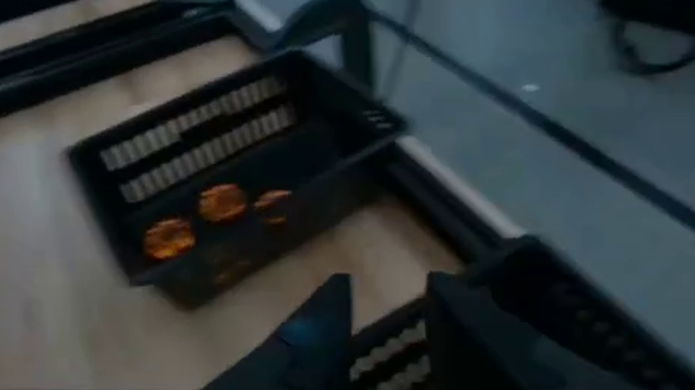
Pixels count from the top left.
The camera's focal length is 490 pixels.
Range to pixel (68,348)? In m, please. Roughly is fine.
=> 0.24 meters.
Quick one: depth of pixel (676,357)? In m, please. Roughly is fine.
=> 0.16 meters.
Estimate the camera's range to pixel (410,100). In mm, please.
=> 1710 millimeters.
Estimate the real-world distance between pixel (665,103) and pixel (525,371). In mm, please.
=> 1852 millimeters.
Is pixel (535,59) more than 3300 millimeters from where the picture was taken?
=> No.
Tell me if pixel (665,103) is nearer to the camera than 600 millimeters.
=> No.
